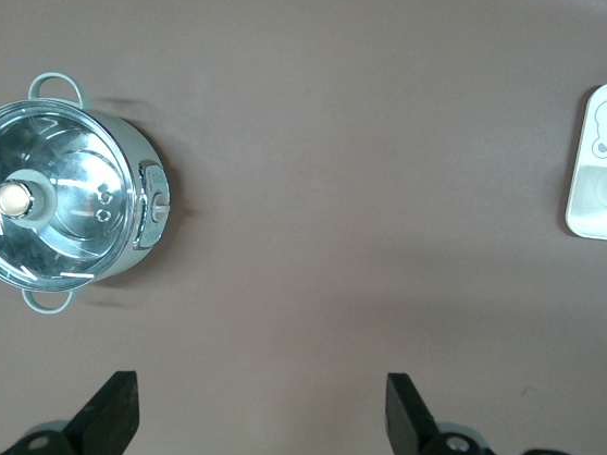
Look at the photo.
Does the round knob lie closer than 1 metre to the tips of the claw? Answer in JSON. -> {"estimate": true}
